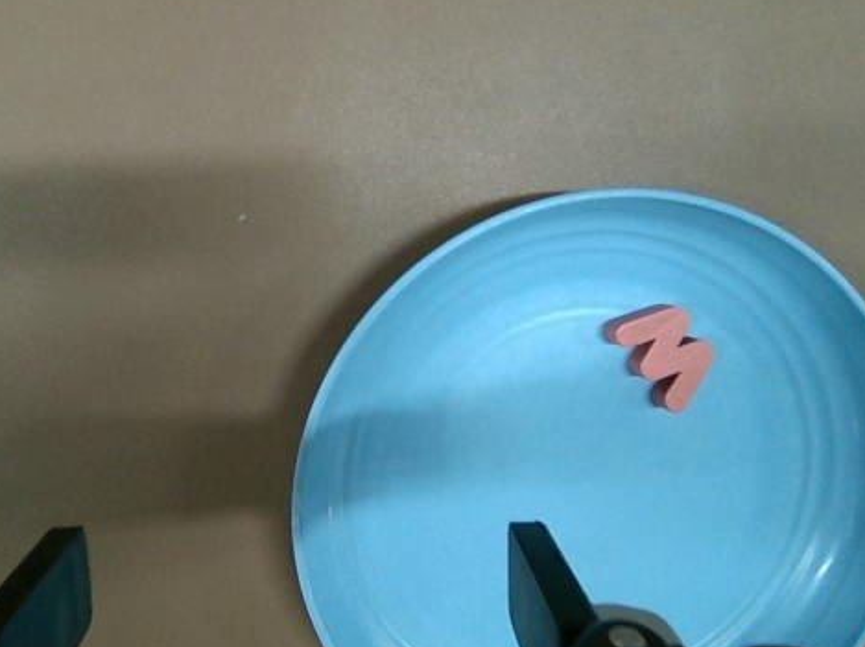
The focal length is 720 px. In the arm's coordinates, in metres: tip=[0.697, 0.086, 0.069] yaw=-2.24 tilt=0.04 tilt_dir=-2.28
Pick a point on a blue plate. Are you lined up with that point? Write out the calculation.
Blue plate: pixel (491, 435)
Spot straight below the gripper: (302, 456)
Offset right in the picture ≈ 0.062 m
Offset up in the picture ≈ -0.002 m
Picture right, in the arm's axes = (cos(yaw), sin(yaw)) = (cos(-2.24), sin(-2.24)) = (-0.620, -0.784)
Picture up, in the arm's axes = (-sin(yaw), cos(yaw)) = (0.784, -0.620)
Move = offset right × picture right + offset up × picture up = 0.062 × (-0.620, -0.784) + (-0.002) × (0.784, -0.620) = (-0.040, -0.047) m
Goal = tip + move = (0.697, 0.086) + (-0.040, -0.047) = (0.657, 0.039) m
Length of the move = √((-0.040)² + (-0.047)²) = 0.062 m
Lined up (within 0.02 m)? 0.062 ≥ 0.02, so no
